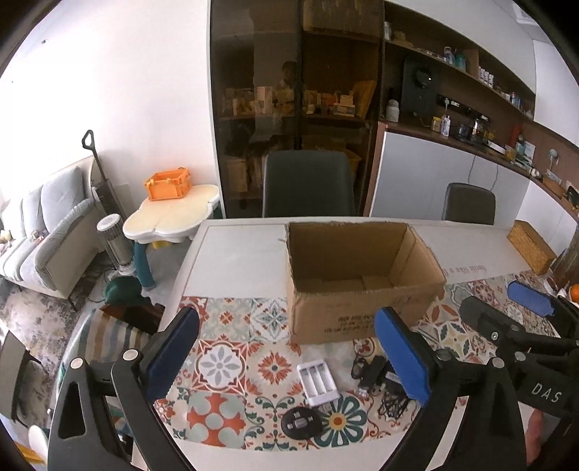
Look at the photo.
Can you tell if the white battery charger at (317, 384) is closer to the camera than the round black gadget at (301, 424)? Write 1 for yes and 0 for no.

0

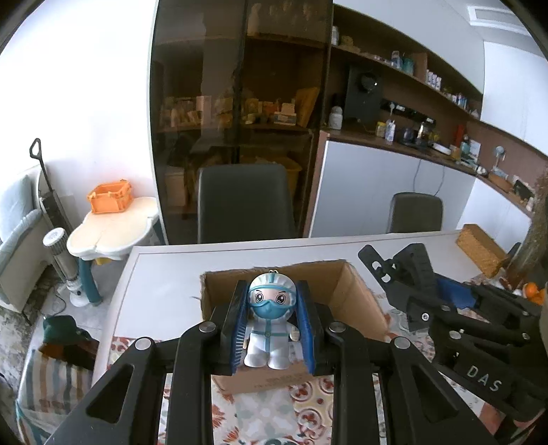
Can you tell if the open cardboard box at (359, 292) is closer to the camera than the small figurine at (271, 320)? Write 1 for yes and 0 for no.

0

